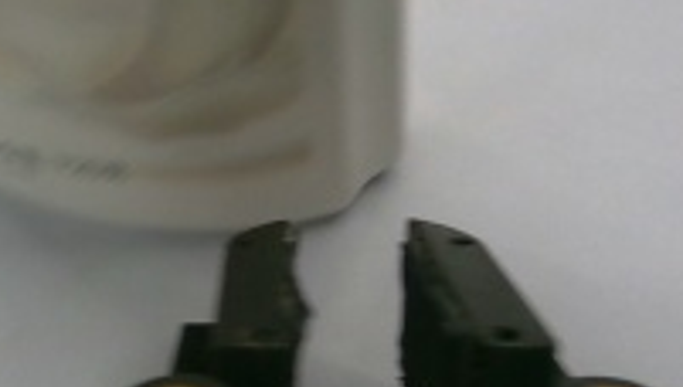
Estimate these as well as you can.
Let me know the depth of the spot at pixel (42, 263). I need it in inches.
5.8 inches
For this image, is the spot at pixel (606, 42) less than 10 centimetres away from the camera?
No
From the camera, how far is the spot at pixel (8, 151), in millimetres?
131 millimetres
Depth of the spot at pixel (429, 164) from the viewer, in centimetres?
16.1 centimetres
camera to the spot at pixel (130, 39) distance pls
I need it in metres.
0.107 metres
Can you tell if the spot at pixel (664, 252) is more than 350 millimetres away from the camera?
No
